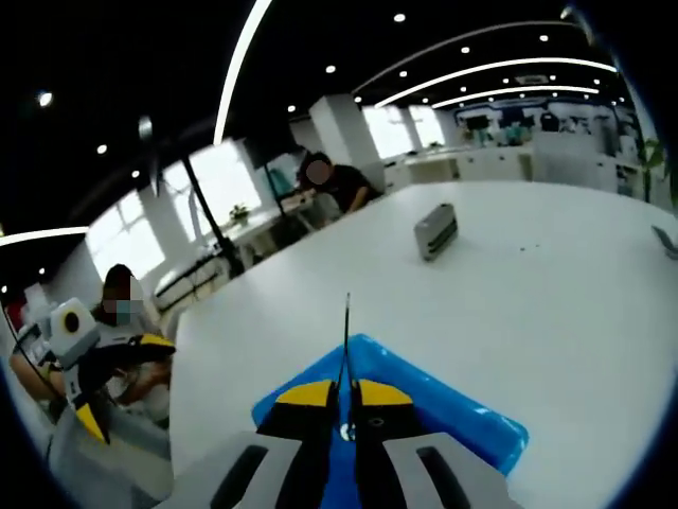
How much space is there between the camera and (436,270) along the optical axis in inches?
13.40

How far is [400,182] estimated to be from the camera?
2.817 m

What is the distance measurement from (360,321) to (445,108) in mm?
7207

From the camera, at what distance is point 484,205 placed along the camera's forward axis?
1.698 feet

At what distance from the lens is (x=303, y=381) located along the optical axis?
6.85 inches

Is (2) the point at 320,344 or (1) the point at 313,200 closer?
(2) the point at 320,344

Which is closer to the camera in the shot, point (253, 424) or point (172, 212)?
point (253, 424)

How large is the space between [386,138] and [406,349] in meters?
5.471

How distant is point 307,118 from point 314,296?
4.825m

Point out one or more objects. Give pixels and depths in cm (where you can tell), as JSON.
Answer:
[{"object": "thin tweezers", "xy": [345, 340]}, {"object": "container", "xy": [445, 408], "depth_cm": 12.0}]

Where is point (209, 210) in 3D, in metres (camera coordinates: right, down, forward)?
(-0.533, -0.243, 0.771)

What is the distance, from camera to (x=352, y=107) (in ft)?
10.535

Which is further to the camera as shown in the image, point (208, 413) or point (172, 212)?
point (172, 212)

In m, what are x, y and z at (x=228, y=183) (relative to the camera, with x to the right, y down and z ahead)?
(-2.081, -1.594, 3.539)

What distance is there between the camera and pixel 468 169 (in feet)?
6.594

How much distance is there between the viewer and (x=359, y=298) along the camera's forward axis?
1.152ft

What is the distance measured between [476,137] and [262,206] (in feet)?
15.024

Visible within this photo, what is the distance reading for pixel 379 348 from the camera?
0.568 ft
